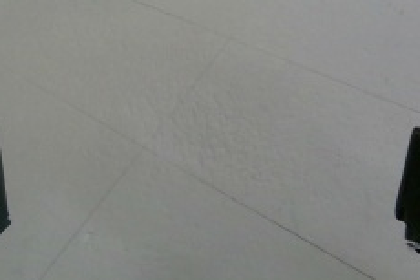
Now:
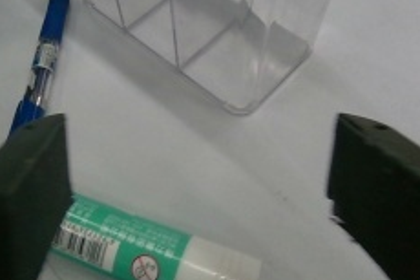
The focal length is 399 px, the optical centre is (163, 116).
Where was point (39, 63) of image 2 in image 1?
out of view
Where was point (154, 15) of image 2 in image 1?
out of view
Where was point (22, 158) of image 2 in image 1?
on the gripper
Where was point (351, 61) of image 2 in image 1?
out of view
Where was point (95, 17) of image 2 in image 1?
out of view
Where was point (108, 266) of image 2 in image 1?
out of view
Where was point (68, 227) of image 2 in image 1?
out of view
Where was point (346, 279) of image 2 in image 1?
out of view
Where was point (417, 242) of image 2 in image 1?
on the gripper
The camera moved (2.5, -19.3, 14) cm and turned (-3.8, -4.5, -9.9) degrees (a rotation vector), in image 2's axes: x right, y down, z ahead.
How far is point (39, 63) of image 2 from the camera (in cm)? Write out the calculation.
Match in image 1: out of view, so can't triangulate
Depth by eye ~ 20.4 cm
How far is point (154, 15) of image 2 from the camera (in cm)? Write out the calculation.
Match in image 1: out of view, so can't triangulate
Depth by eye ~ 18.6 cm
